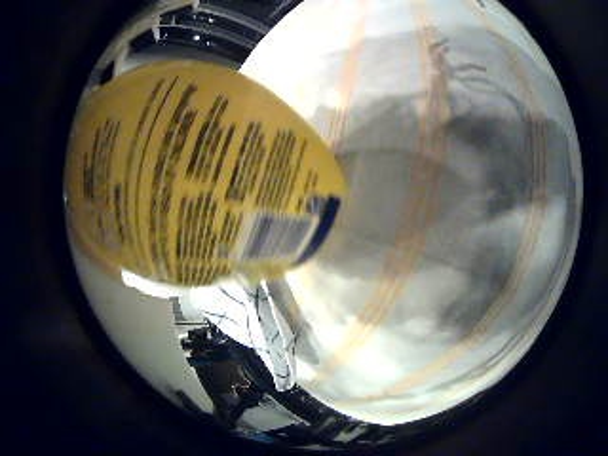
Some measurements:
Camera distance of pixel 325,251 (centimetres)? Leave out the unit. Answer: 9.6
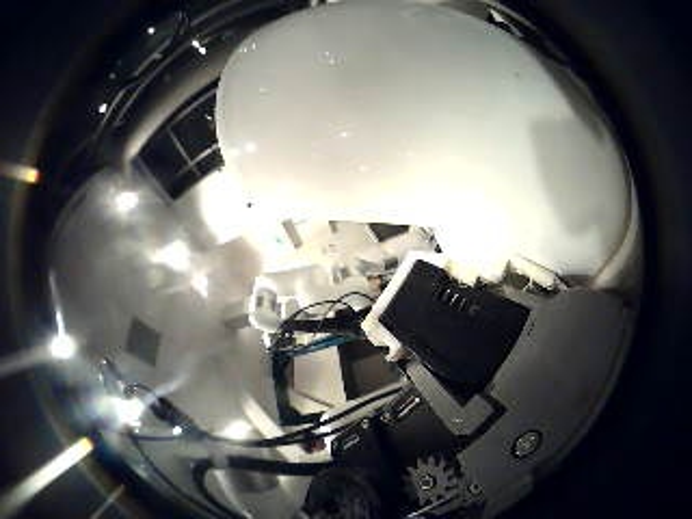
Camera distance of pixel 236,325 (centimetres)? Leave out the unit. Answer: 317.6
